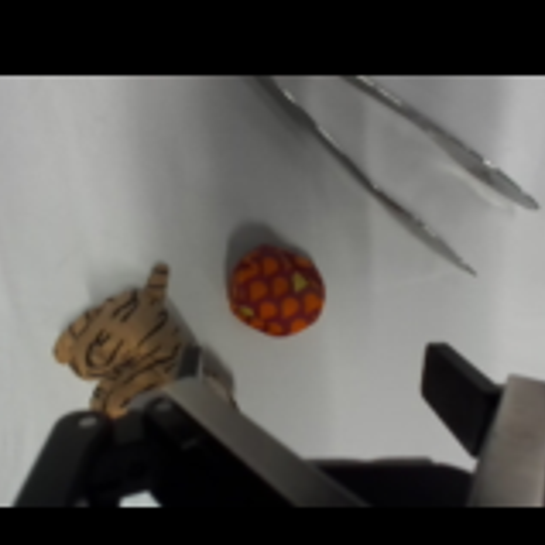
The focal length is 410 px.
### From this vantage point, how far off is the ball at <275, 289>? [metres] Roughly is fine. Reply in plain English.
The depth of the ball at <275, 289> is 0.27 metres.

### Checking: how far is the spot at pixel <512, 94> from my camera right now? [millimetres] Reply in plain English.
The distance between the lens and the spot at pixel <512, 94> is 297 millimetres.

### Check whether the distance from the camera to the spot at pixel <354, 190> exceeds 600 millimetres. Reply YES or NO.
NO

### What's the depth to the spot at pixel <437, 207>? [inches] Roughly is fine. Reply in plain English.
The distance from the camera to the spot at pixel <437, 207> is 12 inches.

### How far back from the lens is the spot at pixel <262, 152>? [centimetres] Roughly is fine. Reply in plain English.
The z-distance from the camera to the spot at pixel <262, 152> is 29 centimetres.

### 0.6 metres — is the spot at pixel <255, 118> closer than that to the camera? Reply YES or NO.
YES

